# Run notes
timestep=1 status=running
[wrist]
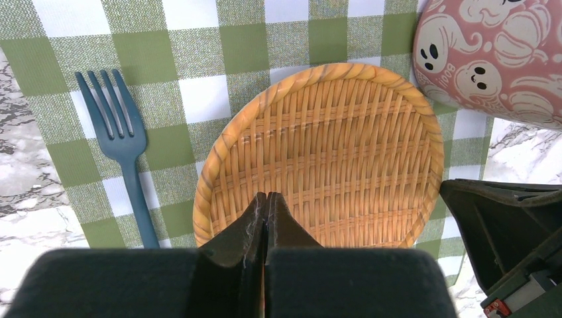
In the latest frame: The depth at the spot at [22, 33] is 123 mm.
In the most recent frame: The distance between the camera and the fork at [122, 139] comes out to 149 mm.
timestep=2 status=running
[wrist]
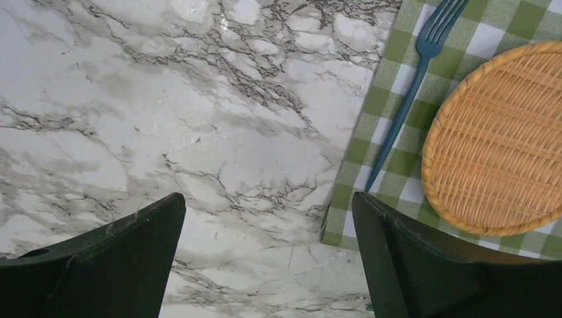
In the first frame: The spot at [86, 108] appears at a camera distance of 141 mm.
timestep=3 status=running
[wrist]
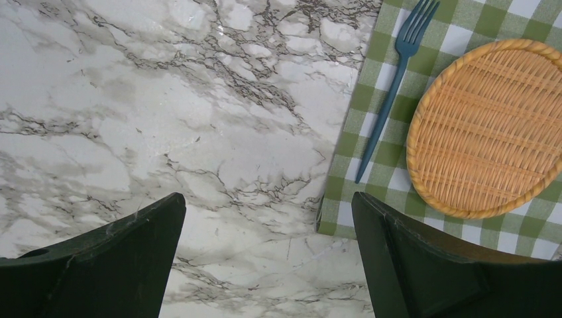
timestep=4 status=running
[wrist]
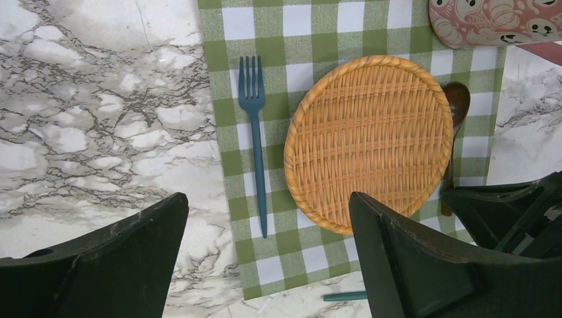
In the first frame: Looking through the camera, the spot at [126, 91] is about 141 mm away.
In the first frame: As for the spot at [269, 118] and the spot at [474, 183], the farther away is the spot at [474, 183].
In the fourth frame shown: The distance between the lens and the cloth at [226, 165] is 270 mm.
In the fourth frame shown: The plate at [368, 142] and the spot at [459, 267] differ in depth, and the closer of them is the spot at [459, 267].
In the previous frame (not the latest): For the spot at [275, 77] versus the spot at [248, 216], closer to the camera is the spot at [275, 77].
